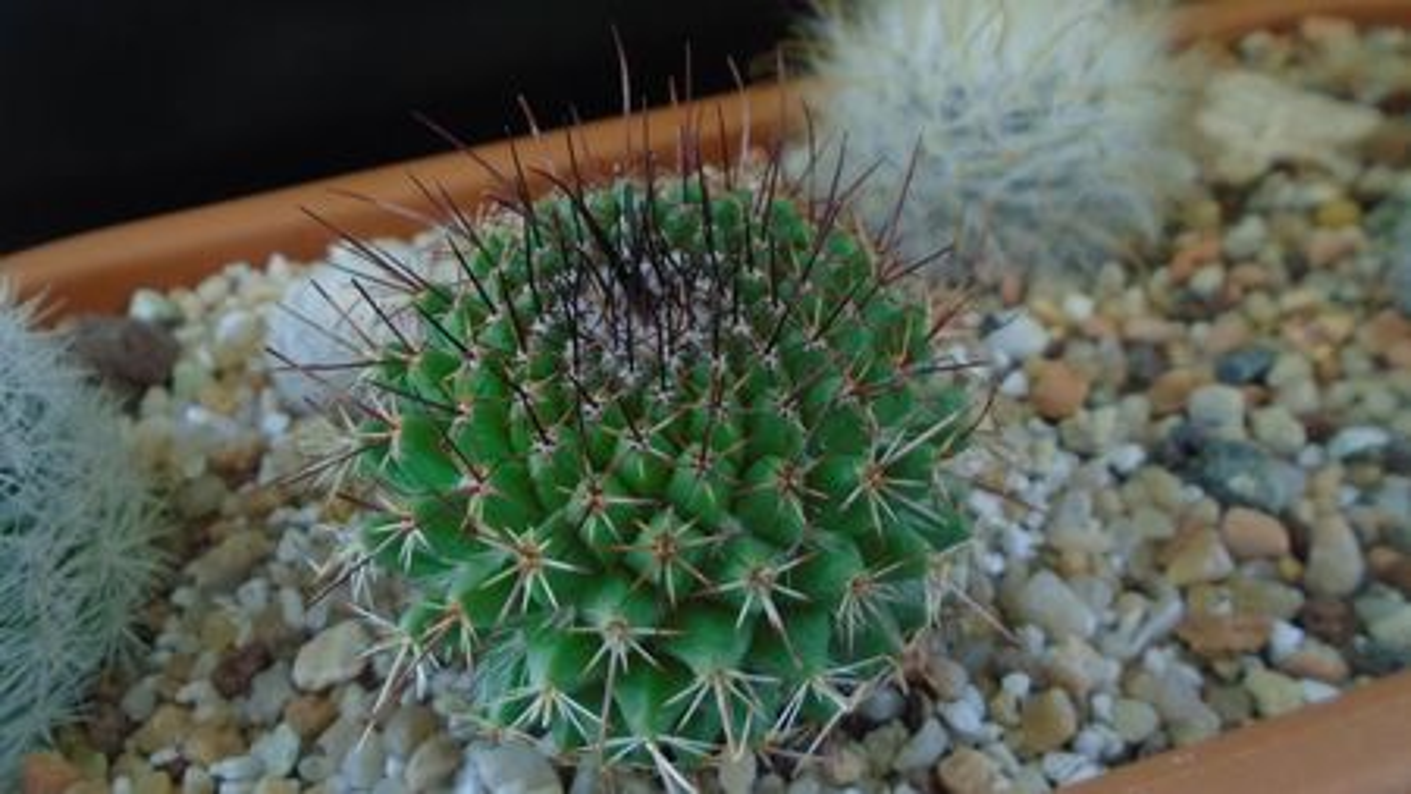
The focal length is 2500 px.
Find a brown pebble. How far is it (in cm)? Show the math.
Pixel: (126, 349)
Opposite edges: (70, 334), (174, 365)
Apparent size = sqrt((174 - 70)**2 + (365 - 334)**2) = 109 px
Actual size ~ 1.7 cm
Distance from the camera = focal length * actual size / apparent size = 2500 * 1.7 / 109 = 39.0 cm
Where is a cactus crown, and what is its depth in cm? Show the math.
Pixel: (663, 456)
Opposite edges: (449, 205), (845, 707)
Apparent size = sqrt((845 - 449)**2 + (707 - 205)**2) = 639 px
Actual size ~ 7.5 cm
Distance from the camera = focal length * actual size / apparent size = 2500 * 7.5 / 639 = 29.3 cm
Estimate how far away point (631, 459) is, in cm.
28.3
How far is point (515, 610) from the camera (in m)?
0.293
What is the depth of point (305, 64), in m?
0.427
